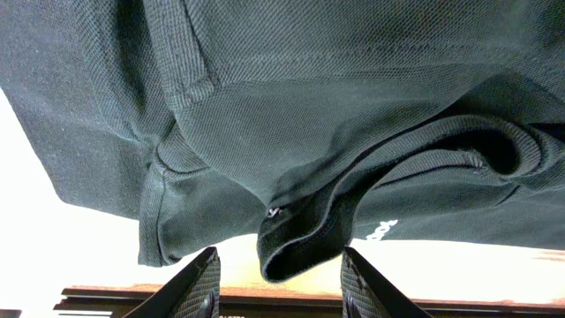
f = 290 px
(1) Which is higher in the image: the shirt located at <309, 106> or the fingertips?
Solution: the shirt located at <309, 106>
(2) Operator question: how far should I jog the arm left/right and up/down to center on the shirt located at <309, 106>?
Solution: 0.010 m right, 0.044 m up
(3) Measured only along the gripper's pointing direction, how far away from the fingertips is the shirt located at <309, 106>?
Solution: 0.031 m
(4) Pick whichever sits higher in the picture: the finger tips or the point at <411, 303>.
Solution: the finger tips
